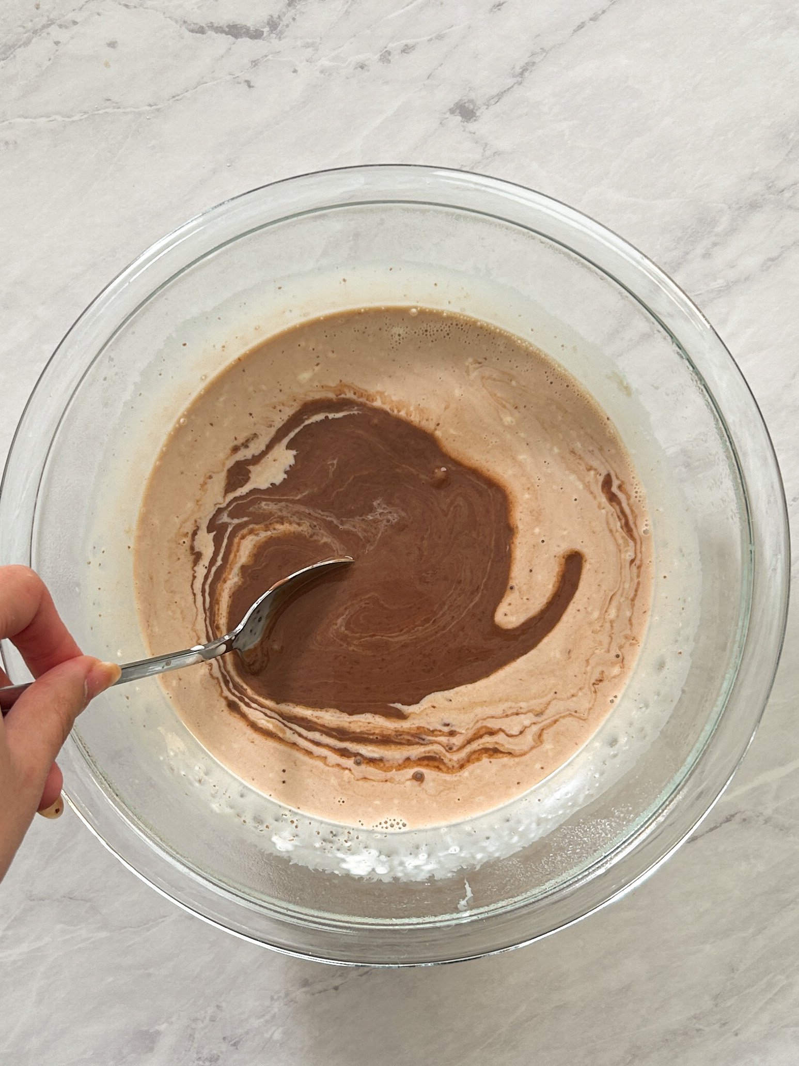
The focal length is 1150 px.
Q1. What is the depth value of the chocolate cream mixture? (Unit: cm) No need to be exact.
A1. Close to 34 cm.

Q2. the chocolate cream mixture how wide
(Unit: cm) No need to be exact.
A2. Around 16 cm across.

